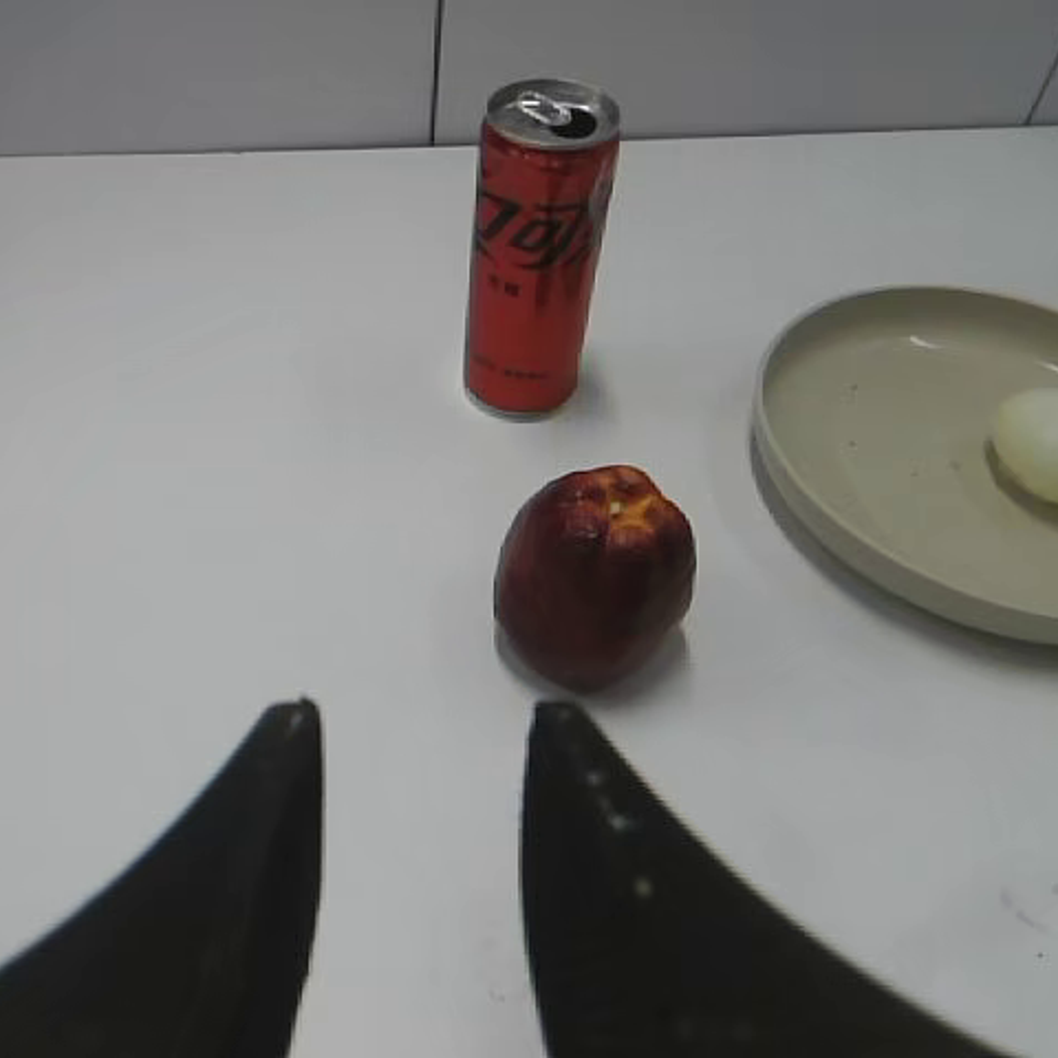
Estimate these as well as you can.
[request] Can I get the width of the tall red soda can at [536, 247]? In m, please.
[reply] I'd put it at 0.051 m.
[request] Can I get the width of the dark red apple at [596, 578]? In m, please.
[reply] I'd put it at 0.073 m.
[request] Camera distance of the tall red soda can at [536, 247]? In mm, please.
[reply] About 429 mm from the camera.
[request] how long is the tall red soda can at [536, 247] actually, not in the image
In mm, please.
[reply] Probably 139 mm.
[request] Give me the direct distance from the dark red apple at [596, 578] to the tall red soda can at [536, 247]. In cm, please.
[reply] About 15.2 cm apart.
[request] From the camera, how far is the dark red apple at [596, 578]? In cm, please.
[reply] Maybe 34.1 cm.
